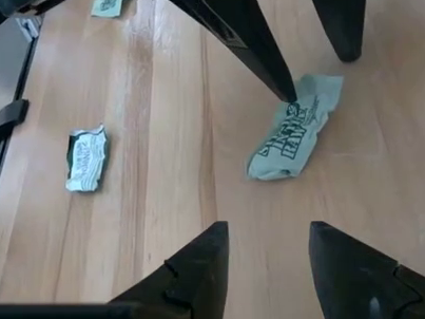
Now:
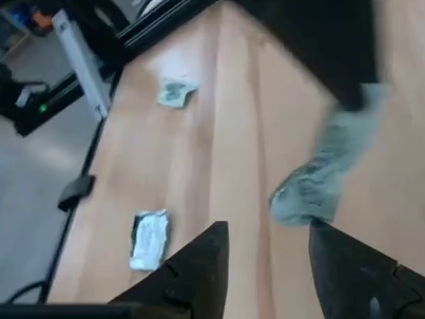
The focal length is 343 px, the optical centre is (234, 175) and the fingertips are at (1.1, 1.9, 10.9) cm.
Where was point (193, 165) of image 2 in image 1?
[132, 80]
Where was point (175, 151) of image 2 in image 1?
[113, 66]
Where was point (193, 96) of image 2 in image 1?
[130, 3]
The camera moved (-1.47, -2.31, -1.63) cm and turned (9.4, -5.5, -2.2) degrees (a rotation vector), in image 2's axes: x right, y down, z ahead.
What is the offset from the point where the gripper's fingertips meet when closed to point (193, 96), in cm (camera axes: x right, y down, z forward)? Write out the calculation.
Same point in image 1: (130, 3)
Lens distortion: small
Corrected for the turn = (130, 3) rotated by (-9.4, 5.5, 2.2) degrees = (176, 69)
Parallax in y = 69 - 96 = -27 px
Pixels from centre = 69 - 175 = -106 px
Depth = (focal length · move down - pixels from centre · move ahead) / parallax = (343 · (-2.31) - (-106) · (-1.63)) / (-27) = (-792.33 - 172.78) / (-27) = -965.11 / (-27) = 35.7 cm
Right of the camera = (x - centre x) · depth / focal length = (193 - 234) · 35.7 / 343 = -4.3 cm
Down from the camera = (y - centre y) · depth / focal length = (96 - 175) · 35.7 / 343 = -8.2 cm
From the fingertips = (right, down, depth) - fingertips = (-4.3, -8.2, 35.7) - (1.1, 1.9, 10.9) = (-5.4, -10.1, 24.8) cm
Between the fingers? no
